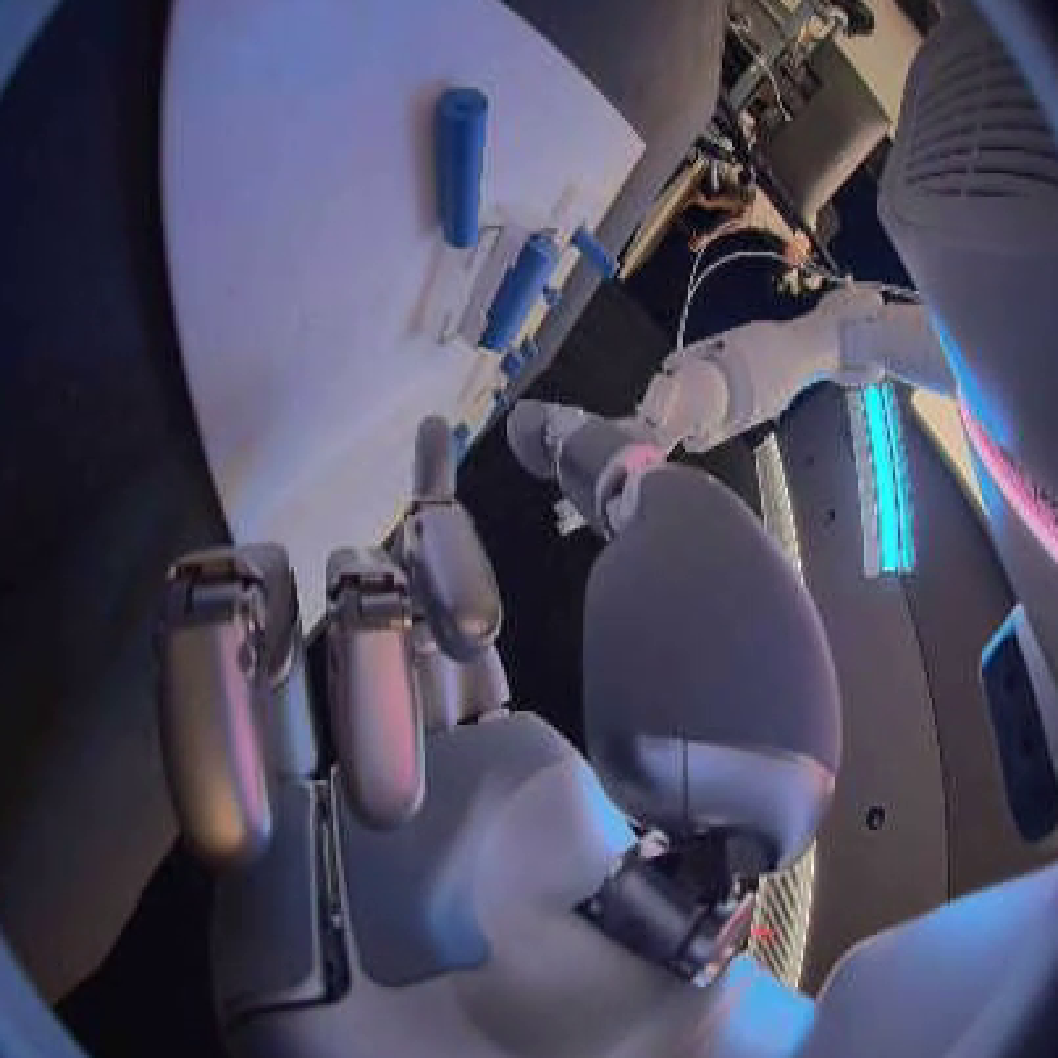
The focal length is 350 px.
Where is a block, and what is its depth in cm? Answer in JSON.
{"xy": [521, 290], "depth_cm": 17.0}
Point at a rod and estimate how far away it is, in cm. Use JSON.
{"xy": [460, 161], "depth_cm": 8.6}
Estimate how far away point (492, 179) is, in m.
0.124
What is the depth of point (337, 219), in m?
0.078
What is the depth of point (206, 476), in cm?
9.1
